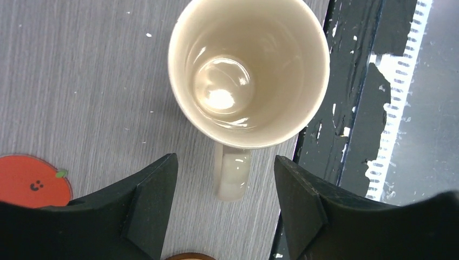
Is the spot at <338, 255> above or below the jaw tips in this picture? below
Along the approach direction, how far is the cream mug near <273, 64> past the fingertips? 7.3cm
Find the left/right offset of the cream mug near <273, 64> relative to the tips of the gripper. right: 3.7cm
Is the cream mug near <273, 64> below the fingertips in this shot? no
